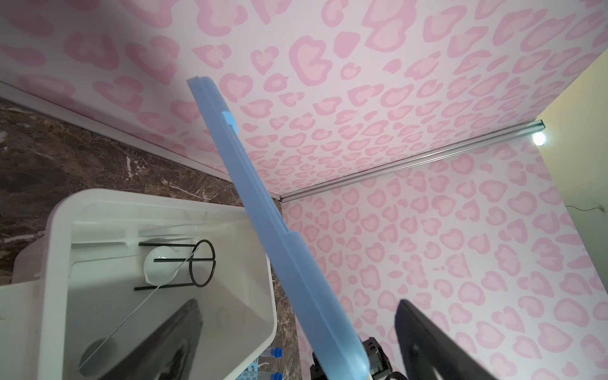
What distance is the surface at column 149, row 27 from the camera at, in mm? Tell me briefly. Maybe 268 mm.
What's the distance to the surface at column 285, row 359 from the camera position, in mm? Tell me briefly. About 716 mm from the camera.
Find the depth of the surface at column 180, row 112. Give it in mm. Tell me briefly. Estimated at 410 mm.
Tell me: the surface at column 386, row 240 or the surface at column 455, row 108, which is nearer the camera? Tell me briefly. The surface at column 455, row 108 is closer.
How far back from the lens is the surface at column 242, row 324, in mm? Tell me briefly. The surface at column 242, row 324 sits about 425 mm away.
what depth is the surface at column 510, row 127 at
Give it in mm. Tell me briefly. Around 724 mm.
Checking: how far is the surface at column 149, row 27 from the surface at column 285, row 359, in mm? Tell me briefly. About 866 mm apart.
